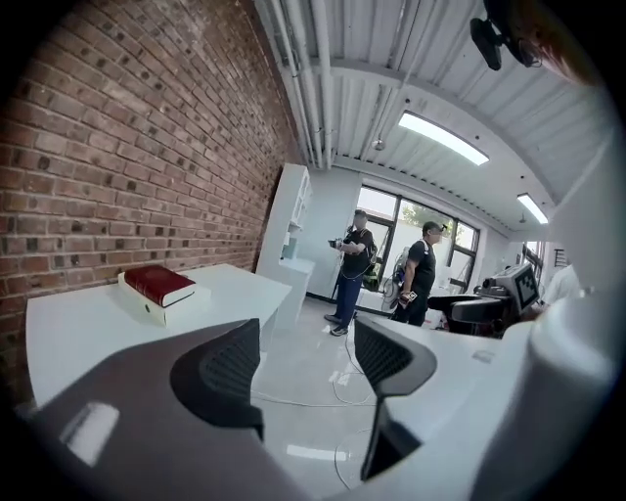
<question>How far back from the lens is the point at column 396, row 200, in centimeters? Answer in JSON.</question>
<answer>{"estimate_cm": 292.1}</answer>
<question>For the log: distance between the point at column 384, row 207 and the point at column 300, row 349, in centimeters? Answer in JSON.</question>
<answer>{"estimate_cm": 306.7}</answer>
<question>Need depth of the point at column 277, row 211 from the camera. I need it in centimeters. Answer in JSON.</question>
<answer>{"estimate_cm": 159.4}</answer>
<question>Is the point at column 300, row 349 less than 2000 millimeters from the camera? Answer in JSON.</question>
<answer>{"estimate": true}</answer>
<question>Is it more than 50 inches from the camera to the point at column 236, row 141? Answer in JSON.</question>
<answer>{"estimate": false}</answer>
